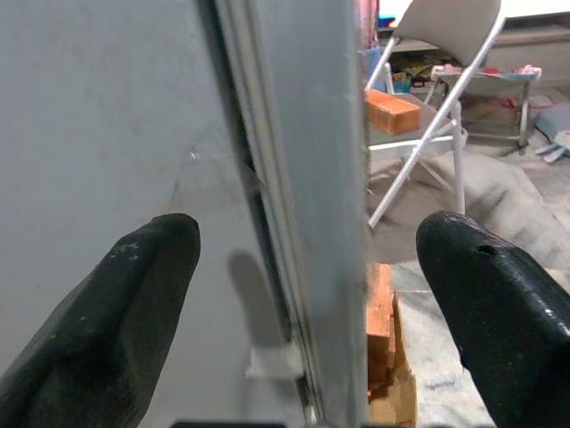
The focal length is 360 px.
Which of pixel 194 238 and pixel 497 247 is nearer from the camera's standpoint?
pixel 497 247

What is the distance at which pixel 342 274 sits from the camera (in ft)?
0.510

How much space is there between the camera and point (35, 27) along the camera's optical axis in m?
0.106

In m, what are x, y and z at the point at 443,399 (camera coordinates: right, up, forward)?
(0.353, -0.418, 0.813)

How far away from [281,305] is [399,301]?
939mm

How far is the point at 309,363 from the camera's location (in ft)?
0.669

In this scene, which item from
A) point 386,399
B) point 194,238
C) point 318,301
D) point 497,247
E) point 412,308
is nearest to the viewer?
point 497,247

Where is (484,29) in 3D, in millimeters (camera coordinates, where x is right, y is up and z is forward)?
(446, 415, 806)

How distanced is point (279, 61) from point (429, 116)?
1064mm

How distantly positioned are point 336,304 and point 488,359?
0.101m

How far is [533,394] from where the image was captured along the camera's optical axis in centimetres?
6.1

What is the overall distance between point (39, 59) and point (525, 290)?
0.143 metres

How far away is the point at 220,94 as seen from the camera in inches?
4.44

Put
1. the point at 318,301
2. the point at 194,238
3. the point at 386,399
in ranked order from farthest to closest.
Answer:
the point at 386,399 > the point at 318,301 > the point at 194,238

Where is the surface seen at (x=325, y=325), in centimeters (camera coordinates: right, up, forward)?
(1.9, -5.6, 18.1)

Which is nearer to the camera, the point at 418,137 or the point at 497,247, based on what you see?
the point at 497,247

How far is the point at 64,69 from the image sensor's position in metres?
0.114

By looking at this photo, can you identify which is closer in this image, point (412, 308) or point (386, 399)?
point (386, 399)

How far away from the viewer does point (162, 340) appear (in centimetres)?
7.7

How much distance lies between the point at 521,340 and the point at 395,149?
3.022 feet

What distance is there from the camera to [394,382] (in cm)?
81.9

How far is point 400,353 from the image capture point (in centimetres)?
84.3
